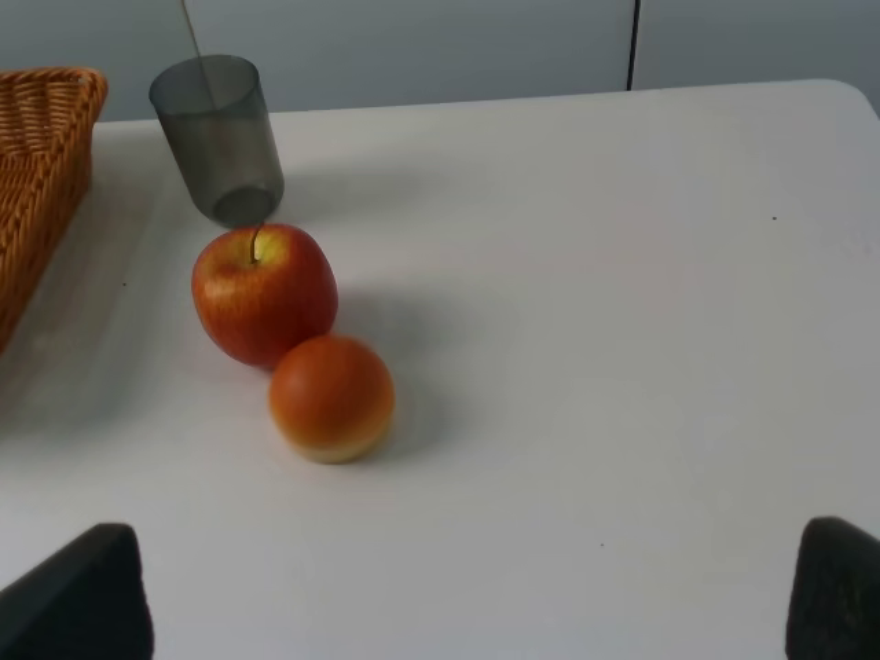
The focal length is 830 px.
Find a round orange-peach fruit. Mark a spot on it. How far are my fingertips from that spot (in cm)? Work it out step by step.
Where the fingertips would meet: pixel (469, 548), depth ~ 12.0 cm
Round orange-peach fruit: pixel (332, 399), depth ~ 40.9 cm
Forward = object depth - fingertip depth = 40.9 - 12.0 = 28.9 cm
Right of the fingertips ~ -5.7 cm
Down from the fingertips ~ 0.1 cm
Straight-line distance = sqrt(forward**2 + right**2 + down**2) = sqrt(28.9**2 + (-5.7)**2 + 0.1**2) = 29.5 cm
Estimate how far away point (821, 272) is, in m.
0.499
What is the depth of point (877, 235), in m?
0.516
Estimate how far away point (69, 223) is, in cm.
58.7
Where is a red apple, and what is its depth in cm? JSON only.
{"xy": [264, 292], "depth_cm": 43.4}
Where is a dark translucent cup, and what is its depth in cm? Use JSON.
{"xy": [217, 138], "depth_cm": 51.9}
